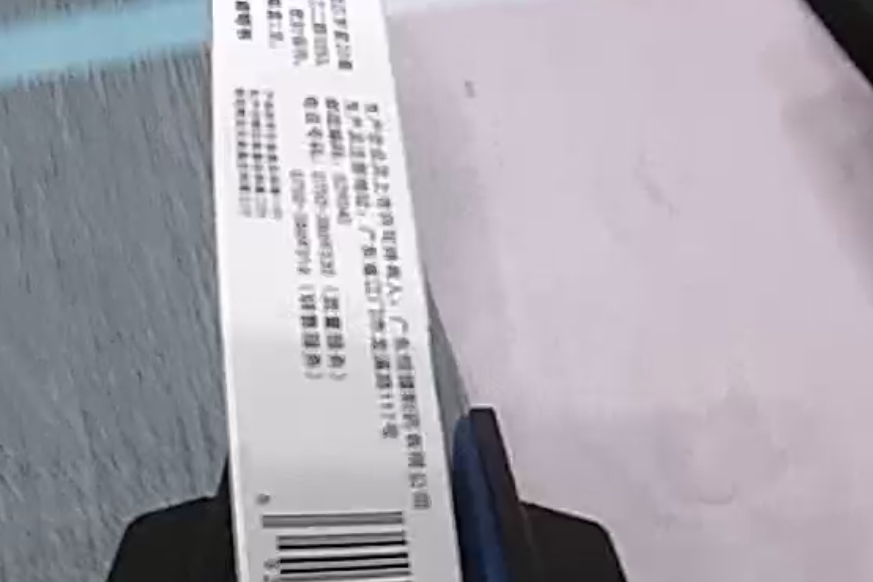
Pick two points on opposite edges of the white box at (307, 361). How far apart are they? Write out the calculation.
Physical span ≈ 2.2 cm
Endpoints: (223, 370), (435, 350)
Apparent span = √((435 − 223)² + (370 − 350)²) = 213 px
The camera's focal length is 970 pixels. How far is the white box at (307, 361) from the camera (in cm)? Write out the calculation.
Distance from the camera = focal length × physical span ÷ apparent span = 970 × 2.2 ÷ 213 = 10.0 cm
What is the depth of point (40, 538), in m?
0.139
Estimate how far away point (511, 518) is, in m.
0.092
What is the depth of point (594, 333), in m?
0.162
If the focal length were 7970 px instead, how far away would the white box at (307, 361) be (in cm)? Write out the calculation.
Distance from the camera = focal length × physical span ÷ apparent span = 7970 × 2.2 ÷ 213 = 82.3 cm
